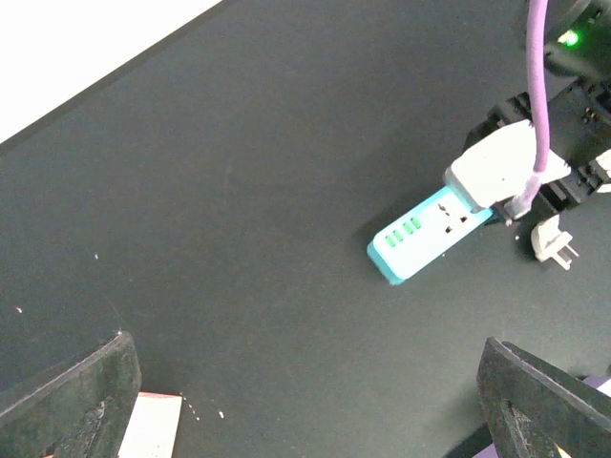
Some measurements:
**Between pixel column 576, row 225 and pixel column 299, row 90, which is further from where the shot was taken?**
Pixel column 299, row 90.

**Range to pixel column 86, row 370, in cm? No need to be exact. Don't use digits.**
Eight centimetres.

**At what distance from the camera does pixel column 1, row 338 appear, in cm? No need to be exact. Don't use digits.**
Thirty-five centimetres.

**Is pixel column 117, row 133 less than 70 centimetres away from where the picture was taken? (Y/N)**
Y.

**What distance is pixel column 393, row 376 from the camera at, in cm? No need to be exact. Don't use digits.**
Thirty-three centimetres.

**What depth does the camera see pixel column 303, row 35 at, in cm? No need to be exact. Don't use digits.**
Forty-nine centimetres.

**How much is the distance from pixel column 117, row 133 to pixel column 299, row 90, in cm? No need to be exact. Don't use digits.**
Twenty-two centimetres.

